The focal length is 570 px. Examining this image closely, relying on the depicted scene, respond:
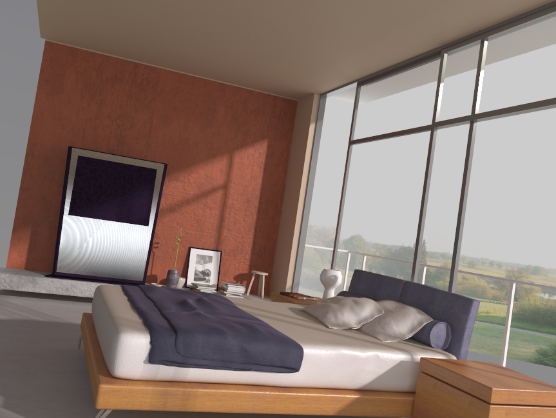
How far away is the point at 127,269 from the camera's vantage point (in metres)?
7.08

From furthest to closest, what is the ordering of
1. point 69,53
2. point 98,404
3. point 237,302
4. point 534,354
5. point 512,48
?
point 534,354 > point 69,53 > point 512,48 > point 237,302 > point 98,404

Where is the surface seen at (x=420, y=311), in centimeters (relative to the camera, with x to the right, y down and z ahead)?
(102, 74, 413)

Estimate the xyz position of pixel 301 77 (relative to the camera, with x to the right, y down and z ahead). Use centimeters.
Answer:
(30, -165, 717)

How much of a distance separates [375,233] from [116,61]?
18.2 meters

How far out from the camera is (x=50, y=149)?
283 inches

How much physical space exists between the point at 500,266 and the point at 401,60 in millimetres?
18714

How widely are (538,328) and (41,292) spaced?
20355 mm

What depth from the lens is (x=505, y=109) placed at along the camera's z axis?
14.7ft

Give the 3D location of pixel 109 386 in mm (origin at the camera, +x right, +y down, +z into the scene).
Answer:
(-856, 900, 2908)

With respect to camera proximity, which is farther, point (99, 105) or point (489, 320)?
point (489, 320)

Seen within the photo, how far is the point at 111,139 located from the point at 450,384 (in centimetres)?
557

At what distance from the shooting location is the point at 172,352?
305 cm

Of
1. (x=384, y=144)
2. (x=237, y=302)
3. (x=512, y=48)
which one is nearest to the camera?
(x=237, y=302)

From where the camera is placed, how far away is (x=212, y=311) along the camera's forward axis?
12.7 feet

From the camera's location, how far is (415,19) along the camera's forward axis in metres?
4.85

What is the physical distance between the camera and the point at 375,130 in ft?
80.9

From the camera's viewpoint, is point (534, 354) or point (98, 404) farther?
point (534, 354)

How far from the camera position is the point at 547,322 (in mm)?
21992

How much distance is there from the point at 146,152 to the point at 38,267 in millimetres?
1985

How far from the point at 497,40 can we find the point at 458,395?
3.29 meters

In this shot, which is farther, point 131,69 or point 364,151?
point 364,151

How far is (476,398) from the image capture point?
3.07 meters
